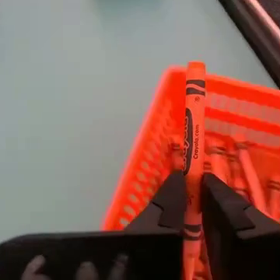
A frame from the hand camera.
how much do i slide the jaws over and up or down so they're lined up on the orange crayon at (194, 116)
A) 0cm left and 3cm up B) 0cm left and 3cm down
A
